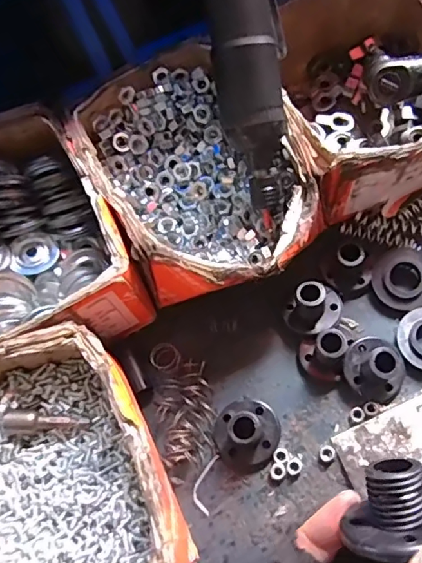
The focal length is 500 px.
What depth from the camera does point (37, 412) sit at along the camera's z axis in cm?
31.5

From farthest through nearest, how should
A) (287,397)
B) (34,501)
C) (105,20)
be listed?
(105,20) → (287,397) → (34,501)

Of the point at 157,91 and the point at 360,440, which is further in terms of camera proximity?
the point at 157,91

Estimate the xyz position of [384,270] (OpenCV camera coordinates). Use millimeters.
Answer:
(127, -7, 352)

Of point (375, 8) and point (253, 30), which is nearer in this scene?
point (253, 30)

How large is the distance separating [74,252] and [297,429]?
205 mm

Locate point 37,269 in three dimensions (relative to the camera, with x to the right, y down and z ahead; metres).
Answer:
(-0.121, -0.007, 0.380)

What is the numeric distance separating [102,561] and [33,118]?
28.3 centimetres

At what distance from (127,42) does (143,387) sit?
0.854 ft

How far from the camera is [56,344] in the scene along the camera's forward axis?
30.1 centimetres

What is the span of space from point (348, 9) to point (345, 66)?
45 mm

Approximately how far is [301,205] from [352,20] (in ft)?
0.638

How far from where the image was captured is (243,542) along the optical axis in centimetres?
30.9

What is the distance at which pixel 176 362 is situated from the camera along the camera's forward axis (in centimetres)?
34.7

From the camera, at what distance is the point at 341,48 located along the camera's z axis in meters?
0.428

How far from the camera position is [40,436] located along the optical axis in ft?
1.040

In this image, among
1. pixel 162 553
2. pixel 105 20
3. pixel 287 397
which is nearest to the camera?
pixel 162 553

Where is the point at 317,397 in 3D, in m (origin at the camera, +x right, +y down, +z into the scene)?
(0.074, 0.080, 0.336)

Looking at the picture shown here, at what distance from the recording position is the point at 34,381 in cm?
32.2

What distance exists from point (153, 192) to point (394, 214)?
0.185 m

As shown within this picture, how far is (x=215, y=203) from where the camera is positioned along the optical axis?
378mm

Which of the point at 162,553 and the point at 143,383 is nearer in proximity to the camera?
the point at 162,553

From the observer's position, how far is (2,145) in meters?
0.376
